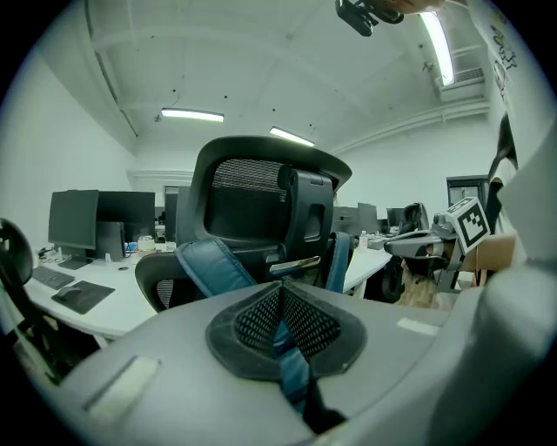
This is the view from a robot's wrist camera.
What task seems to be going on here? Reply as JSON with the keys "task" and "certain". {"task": "possibly handling a blue strap near an office chair", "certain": false}
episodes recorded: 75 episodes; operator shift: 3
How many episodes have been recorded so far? 75 episodes have been recorded so far.
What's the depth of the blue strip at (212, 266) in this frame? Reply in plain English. Estimated at 0.5 feet.
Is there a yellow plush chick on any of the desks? No, none is visible.
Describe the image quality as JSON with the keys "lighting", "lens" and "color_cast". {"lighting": "bright overhead tube lights", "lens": "wide fisheye with dark corners", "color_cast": "slightly green"}
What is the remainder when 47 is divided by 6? The remainder is 5.
